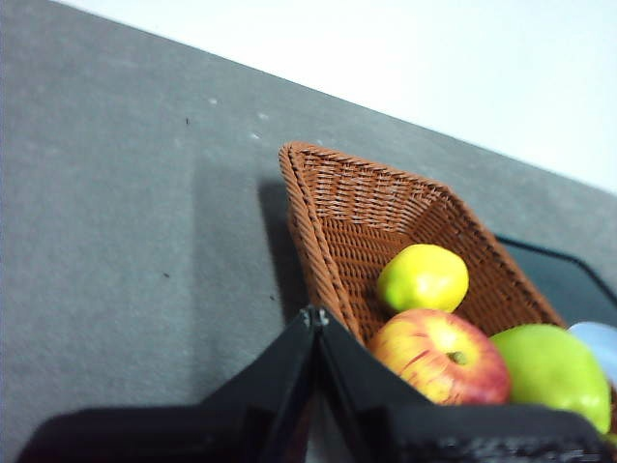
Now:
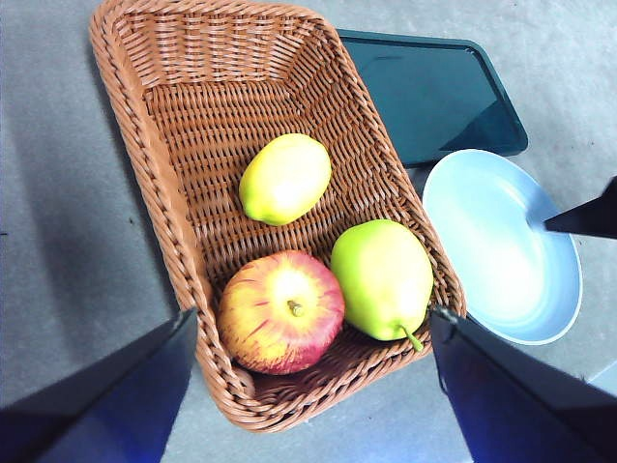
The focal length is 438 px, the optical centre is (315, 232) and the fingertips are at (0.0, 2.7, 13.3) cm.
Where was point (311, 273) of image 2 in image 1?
[469, 330]
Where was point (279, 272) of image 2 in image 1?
[436, 318]
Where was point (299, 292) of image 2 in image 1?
[457, 347]
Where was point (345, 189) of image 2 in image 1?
[478, 322]
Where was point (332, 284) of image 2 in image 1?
[494, 346]
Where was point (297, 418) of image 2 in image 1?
out of view
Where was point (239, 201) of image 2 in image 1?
[373, 300]
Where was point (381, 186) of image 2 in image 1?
[520, 314]
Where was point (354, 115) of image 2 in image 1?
[483, 255]
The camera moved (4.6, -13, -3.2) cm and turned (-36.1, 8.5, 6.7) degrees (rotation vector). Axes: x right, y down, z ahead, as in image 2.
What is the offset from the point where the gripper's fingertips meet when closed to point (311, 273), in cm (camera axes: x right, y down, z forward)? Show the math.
In image 1: (469, 330)
Lens distortion: small
With the camera's turn undone = (469, 330) rotated by (36.1, -8.5, -6.7) degrees = (399, 27)
Parallax in y = 27 - 273 = -246 px
Pixels from centre = 27 - 232 = -205 px
Depth = (focal length · move down - pixels from centre · move ahead) / parallax = (438 · (-13) - (-205) · (-3.2)) / (-246) = (-5694 - 656) / (-246) = -6350 / (-246) = 25.8 cm
Right of the camera = (x - centre x) · depth / focal length = (311 - 315) · 25.8 / 438 = -0.2 cm
Down from the camera = (y - centre y) · depth / focal length = (273 - 232) · 25.8 / 438 = 2.4 cm
From the fingertips = (right, down, depth) - fingertips = (-0.2, 2.4, 25.8) - (0.0, 2.7, 13.3) = (-0.2, -0.3, 12.5) cm
If I closed now, would that point be between the fingertips? no
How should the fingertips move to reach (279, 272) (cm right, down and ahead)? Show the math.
In image 1: (436, 318)
Lens distortion: small
With the camera's turn undone = (436, 318) rotated by (36.1, -8.5, -6.7) degrees = (366, 17)
Parallax in y = 17 - 272 = -255 px
Pixels from centre = 17 - 232 = -215 px
Depth = (focal length · move down - pixels from centre · move ahead) / parallax = (438 · (-13) - (-215) · (-3.2)) / (-255) = (-5694 - 688) / (-255) = -6382 / (-255) = 25.0 cm
Right of the camera = (x - centre x) · depth / focal length = (279 - 315) · 25.0 / 438 = -2.1 cm
Down from the camera = (y - centre y) · depth / focal length = (272 - 232) · 25.0 / 438 = 2.3 cm
From the fingertips = (right, down, depth) - fingertips = (-2.1, 2.3, 25.0) - (0.0, 2.7, 13.3) = (-2.1, -0.4, 11.7) cm
If I closed now, would that point be between the fingertips? no
